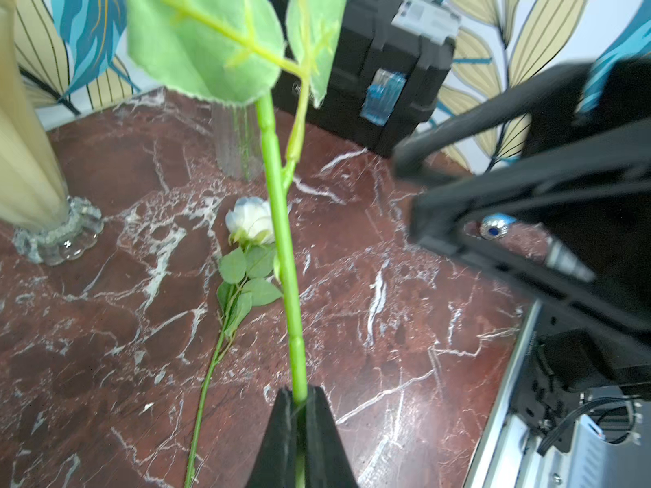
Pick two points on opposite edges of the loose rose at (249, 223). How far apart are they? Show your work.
Physical span ≈ 5.3 cm
Edges: (247, 197), (251, 241)
Apparent span = sqrt((251 - 247)^2 + (241 - 197)^2) = 44 px
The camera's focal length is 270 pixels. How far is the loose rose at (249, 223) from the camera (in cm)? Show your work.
Depth = focal length * physical span / apparent span = 270 * 5.3 / 44 = 32.5 cm
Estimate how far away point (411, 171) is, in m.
0.136
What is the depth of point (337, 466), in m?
0.061
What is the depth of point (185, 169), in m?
0.435
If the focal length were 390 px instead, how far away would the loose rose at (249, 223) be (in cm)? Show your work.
Depth = focal length * physical span / apparent span = 390 * 5.3 / 44 = 47.0 cm
